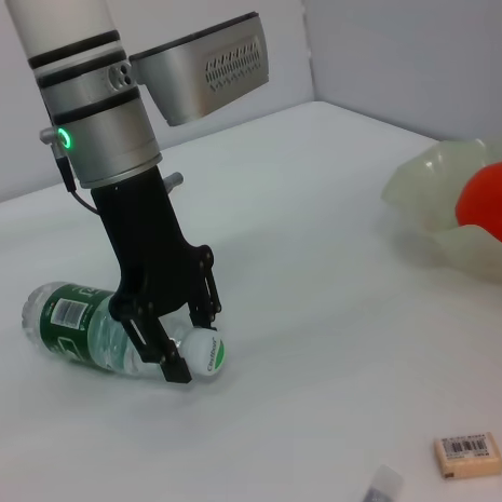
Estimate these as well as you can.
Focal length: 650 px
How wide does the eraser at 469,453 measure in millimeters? 23 mm
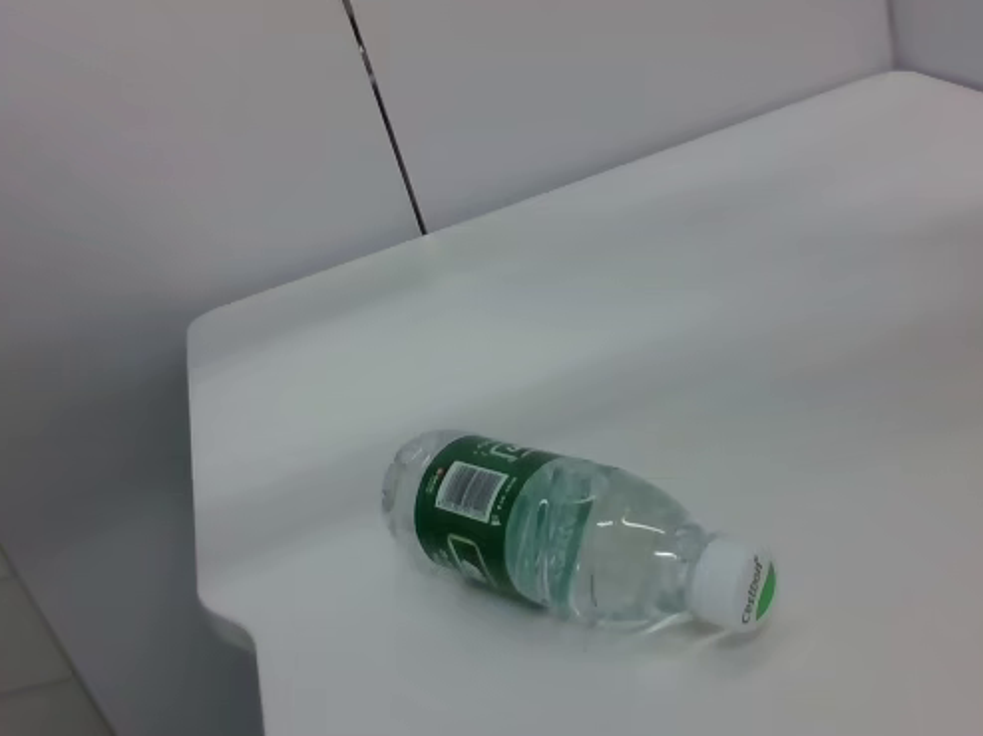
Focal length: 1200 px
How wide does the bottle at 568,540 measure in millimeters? 62 mm
